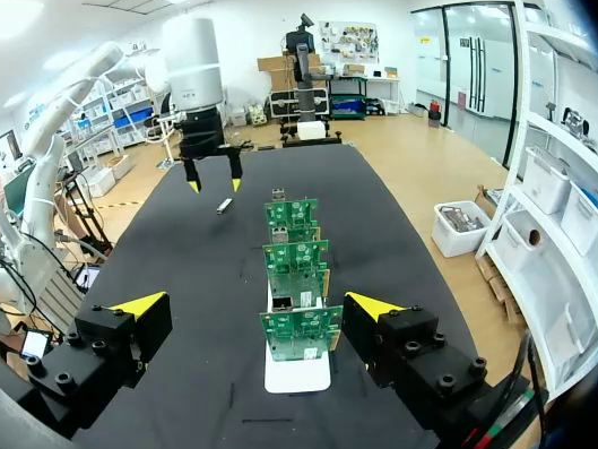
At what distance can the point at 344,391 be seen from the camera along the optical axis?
23.1 cm

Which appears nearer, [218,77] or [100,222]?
[218,77]

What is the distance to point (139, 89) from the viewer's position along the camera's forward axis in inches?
123.19

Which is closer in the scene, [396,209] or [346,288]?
[346,288]

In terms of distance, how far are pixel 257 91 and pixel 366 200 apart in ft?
12.599

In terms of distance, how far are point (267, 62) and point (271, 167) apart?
10.776 ft

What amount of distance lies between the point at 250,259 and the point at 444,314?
0.342m

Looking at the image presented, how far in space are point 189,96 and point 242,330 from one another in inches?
15.53

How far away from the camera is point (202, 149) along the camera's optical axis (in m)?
0.391

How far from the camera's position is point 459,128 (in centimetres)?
320.4

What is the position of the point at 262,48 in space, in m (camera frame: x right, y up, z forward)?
(-0.497, 2.900, 3.126)

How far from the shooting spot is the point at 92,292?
34.5 cm

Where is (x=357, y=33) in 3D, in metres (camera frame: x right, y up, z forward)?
(1.200, 3.370, 3.184)

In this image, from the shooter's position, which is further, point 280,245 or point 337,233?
point 337,233

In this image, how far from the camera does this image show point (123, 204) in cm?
210.0

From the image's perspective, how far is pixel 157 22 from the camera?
8.240ft

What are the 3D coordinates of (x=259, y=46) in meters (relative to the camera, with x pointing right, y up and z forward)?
(-0.551, 2.918, 3.105)

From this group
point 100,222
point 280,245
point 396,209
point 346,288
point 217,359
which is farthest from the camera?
point 100,222

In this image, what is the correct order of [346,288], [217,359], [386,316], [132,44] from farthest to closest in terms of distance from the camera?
[132,44] → [346,288] → [217,359] → [386,316]

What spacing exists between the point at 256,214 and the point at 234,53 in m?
3.915

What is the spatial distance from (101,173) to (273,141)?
248.6 centimetres

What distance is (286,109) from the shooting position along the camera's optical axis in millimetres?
3270

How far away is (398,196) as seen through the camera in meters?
1.863
